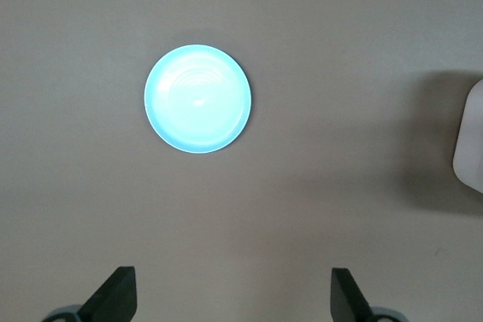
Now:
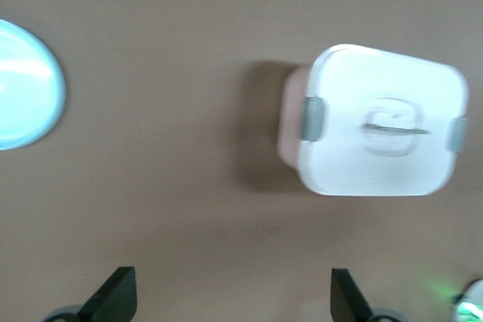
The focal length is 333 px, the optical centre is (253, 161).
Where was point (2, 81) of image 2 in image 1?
[206, 96]
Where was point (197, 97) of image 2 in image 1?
[368, 109]
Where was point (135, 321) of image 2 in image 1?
[290, 317]
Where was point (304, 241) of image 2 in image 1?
[476, 270]
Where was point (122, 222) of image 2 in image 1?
[288, 224]
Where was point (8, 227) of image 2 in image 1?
[199, 217]
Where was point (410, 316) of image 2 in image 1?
out of view
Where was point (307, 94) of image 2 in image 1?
out of view
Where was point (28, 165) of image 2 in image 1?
[218, 166]
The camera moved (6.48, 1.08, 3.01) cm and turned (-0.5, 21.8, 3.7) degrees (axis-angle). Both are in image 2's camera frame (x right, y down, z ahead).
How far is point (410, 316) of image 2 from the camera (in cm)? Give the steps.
Same point in image 1: out of view, so can't triangulate
Depth by eye ≈ 89.7 cm
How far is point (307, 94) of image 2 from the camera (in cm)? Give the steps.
Same point in image 1: out of view, so can't triangulate
Depth by eye ≈ 49.8 cm
